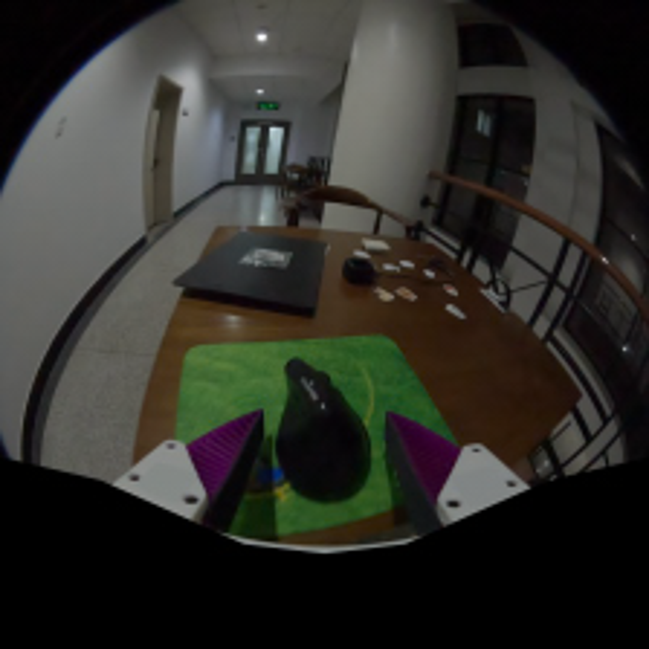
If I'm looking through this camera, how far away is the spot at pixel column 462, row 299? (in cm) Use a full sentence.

The spot at pixel column 462, row 299 is at a depth of 47.8cm.

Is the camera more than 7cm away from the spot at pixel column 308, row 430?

Yep.

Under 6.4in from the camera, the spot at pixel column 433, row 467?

Yep.

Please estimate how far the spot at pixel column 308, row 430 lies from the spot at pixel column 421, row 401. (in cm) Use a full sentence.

The spot at pixel column 308, row 430 and the spot at pixel column 421, row 401 sit about 15.0cm from each other.

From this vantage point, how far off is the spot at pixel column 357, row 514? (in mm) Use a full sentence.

Looking through the camera, the spot at pixel column 357, row 514 is about 149mm away.

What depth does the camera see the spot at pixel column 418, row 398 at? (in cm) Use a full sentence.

The spot at pixel column 418, row 398 has a depth from the camera of 25.1cm.

